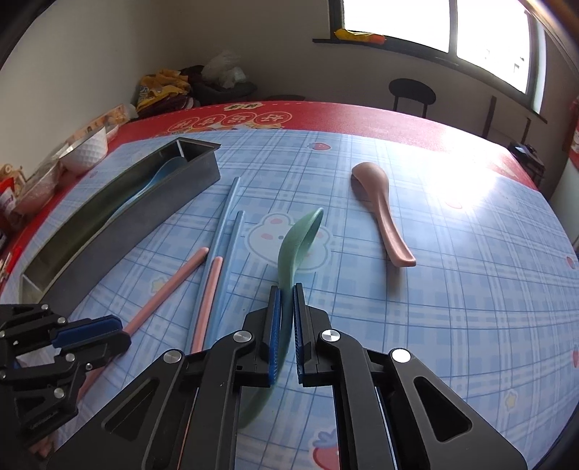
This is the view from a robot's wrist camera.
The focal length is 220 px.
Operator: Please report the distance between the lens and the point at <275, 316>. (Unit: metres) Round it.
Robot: around 0.09 metres
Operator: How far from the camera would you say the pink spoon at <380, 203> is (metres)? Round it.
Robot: around 0.18 metres
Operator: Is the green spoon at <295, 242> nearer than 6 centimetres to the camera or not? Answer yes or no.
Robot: no
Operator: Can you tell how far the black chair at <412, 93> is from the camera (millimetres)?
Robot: around 784 millimetres
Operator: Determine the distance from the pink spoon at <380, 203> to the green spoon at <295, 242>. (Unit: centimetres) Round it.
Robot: around 10 centimetres
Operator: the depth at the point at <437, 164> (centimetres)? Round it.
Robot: around 25 centimetres
